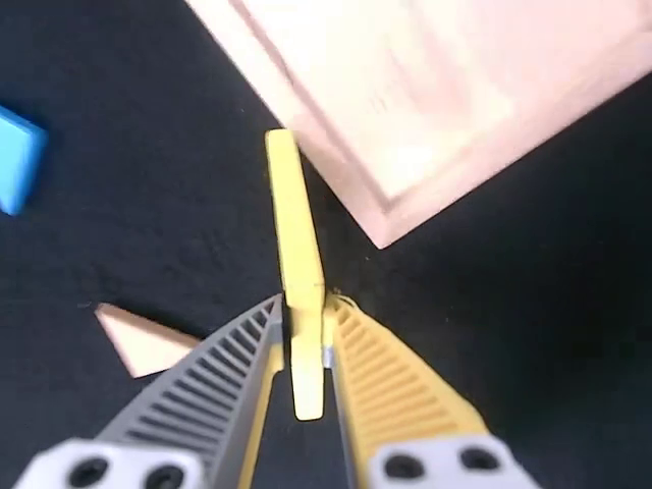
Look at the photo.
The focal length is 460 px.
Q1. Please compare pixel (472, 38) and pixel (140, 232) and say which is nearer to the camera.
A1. pixel (472, 38)

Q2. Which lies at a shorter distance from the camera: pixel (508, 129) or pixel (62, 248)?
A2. pixel (508, 129)

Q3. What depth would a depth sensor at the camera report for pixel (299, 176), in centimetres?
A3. 13.3 centimetres

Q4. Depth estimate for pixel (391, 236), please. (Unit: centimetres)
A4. 17.2 centimetres

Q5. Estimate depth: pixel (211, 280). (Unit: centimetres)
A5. 18.7 centimetres

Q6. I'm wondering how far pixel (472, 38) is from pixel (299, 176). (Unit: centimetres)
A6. 7.3 centimetres

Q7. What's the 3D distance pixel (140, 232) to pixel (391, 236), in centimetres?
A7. 9.7 centimetres

